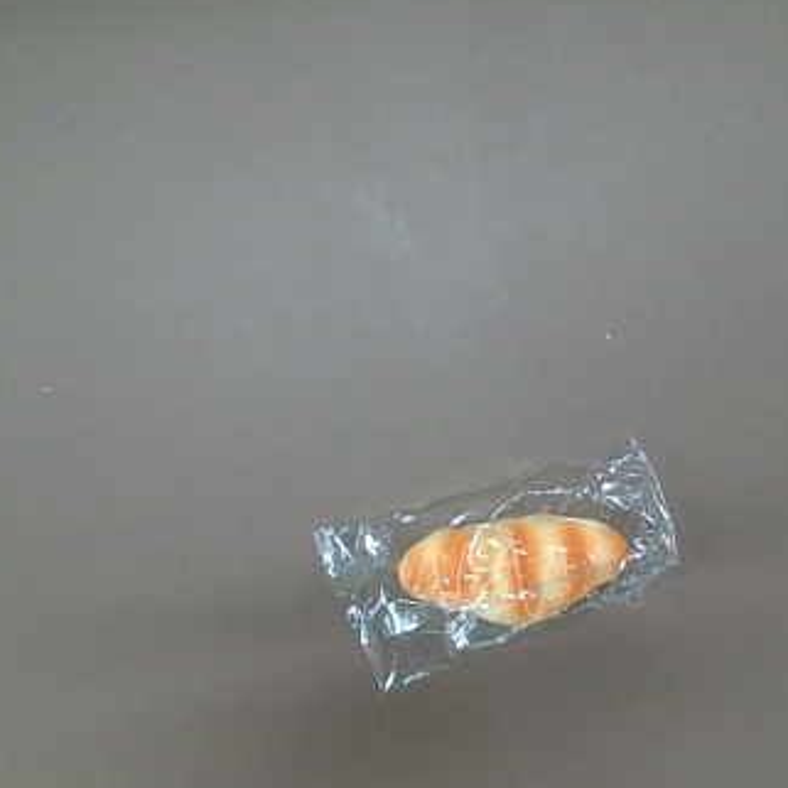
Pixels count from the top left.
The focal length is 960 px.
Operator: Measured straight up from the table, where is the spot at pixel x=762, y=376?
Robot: Its height is 0.0 cm.
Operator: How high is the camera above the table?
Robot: The camera is at 56.7 cm.
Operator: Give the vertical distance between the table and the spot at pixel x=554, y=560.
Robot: It's 3.1 cm up.
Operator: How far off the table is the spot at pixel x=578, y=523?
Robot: Its height is 1.7 cm.
